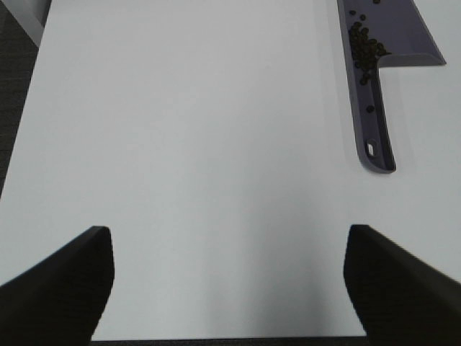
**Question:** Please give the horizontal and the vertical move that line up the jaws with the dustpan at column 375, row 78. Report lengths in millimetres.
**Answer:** Right: 175 mm / up: 10 mm.

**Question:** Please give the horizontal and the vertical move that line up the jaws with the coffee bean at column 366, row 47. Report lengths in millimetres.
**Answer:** Right: 174 mm / up: 43 mm.

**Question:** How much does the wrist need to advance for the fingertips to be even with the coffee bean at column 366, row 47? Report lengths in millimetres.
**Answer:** 357 mm.

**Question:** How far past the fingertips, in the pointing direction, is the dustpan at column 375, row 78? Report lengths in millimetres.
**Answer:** 317 mm.

